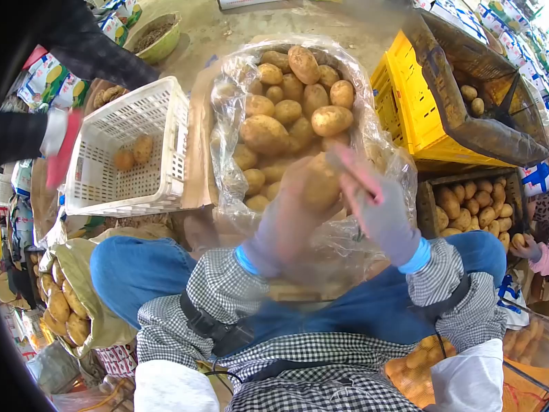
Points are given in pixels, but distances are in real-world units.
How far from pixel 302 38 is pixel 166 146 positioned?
1.450 feet

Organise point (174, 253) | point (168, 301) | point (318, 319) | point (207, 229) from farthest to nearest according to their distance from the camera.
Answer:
point (207, 229) → point (318, 319) → point (174, 253) → point (168, 301)

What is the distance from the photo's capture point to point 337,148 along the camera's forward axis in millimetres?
251

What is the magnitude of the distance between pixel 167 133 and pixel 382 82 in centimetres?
72.8

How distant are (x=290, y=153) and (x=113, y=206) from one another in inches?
20.61

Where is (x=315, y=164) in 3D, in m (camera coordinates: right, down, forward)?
(0.053, -0.055, 0.270)

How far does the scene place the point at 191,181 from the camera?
1.710 feet

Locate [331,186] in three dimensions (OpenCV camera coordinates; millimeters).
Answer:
(74, -25, 268)

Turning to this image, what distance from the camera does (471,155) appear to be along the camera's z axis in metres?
0.42

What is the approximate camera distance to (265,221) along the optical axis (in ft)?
0.80

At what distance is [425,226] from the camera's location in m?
0.46

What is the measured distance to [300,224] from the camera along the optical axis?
25.9 cm

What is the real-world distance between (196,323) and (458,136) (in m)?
0.58

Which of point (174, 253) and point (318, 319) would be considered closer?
point (174, 253)

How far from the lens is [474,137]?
0.910ft

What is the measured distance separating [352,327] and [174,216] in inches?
27.18

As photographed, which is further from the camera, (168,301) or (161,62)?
(161,62)

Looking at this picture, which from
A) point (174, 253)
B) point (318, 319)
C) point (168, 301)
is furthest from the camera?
point (318, 319)

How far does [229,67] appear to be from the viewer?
1.436ft

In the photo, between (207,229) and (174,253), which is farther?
(207,229)

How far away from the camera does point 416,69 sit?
0.40 m

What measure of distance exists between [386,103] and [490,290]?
67.6 centimetres

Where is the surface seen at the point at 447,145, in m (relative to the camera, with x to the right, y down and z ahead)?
(0.468, -0.171, 0.415)
